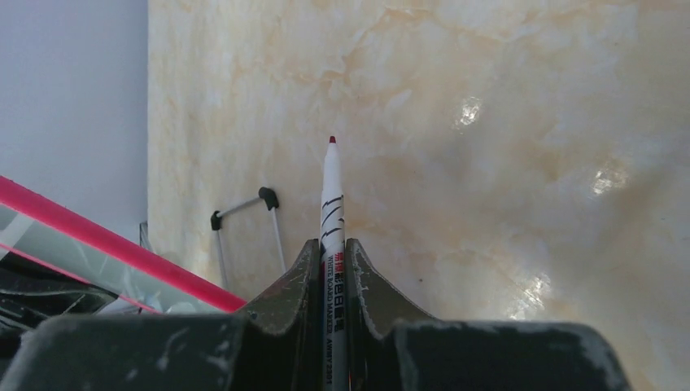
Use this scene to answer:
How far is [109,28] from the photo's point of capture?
60.3 cm

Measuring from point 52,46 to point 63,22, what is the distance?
0.044m

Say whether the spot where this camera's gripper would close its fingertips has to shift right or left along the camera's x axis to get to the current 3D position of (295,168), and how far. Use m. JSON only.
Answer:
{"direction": "left", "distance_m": 0.035}

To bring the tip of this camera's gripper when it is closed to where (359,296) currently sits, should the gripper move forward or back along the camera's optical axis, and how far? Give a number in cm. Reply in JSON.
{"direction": "back", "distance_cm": 6.5}

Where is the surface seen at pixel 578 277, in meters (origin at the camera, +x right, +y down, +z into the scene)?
(0.088, 0.030, 0.132)

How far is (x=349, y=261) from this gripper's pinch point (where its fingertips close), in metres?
0.038

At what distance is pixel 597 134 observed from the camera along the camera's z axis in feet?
0.402

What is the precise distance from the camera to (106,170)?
2.378ft

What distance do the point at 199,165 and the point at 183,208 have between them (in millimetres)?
117

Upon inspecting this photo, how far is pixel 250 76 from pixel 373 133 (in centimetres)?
17.0

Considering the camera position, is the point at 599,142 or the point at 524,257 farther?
the point at 524,257

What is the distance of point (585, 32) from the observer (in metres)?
0.122

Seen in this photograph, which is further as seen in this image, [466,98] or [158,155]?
[158,155]

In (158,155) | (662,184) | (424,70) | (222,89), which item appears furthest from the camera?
(158,155)

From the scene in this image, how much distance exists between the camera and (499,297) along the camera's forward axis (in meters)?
0.158

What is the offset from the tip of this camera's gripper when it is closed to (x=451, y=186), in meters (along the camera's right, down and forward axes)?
(0.055, -0.026, 0.022)

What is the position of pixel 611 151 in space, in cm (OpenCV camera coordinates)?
(9.2, -1.6, 12.0)

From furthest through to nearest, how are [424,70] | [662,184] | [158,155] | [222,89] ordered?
[158,155]
[222,89]
[424,70]
[662,184]

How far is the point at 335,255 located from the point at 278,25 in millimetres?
223

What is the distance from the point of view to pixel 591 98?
0.402 ft

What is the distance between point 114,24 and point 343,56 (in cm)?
59.4

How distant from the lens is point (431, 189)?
18.0 cm

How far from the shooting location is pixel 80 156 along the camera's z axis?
68.4 cm

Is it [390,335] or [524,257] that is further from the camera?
[524,257]

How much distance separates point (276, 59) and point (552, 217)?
23.2 cm

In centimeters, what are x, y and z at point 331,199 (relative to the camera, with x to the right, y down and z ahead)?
(-0.5, 0.1, 13.4)

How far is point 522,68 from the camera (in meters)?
0.139
